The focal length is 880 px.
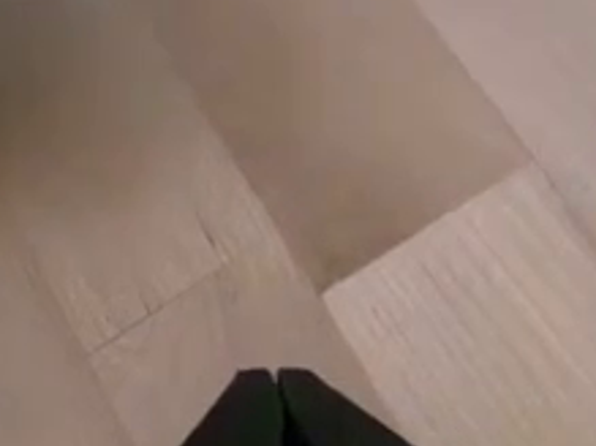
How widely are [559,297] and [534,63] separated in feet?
0.151

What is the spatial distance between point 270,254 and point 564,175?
0.058 meters

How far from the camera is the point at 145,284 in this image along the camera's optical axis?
183 mm

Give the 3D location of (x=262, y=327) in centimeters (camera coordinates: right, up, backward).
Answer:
(-0.8, -2.1, -17.7)

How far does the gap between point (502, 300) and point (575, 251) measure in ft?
0.052

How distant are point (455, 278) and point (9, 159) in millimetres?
101

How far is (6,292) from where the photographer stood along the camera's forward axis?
18.8 centimetres

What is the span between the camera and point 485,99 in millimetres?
180

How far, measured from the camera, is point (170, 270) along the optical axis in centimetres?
18.3

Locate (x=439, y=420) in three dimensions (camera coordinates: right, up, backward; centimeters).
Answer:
(2.6, -3.7, -16.7)

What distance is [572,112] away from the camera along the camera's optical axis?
17.6 centimetres

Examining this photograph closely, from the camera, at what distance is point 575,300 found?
0.552 feet

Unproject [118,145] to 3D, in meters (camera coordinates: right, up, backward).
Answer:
(-0.040, 0.017, -0.191)

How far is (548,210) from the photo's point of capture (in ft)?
0.567

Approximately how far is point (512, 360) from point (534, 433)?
0.014m

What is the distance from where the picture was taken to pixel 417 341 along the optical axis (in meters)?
0.171

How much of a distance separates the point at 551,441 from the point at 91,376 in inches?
3.56

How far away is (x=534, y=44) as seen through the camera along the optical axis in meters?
0.180
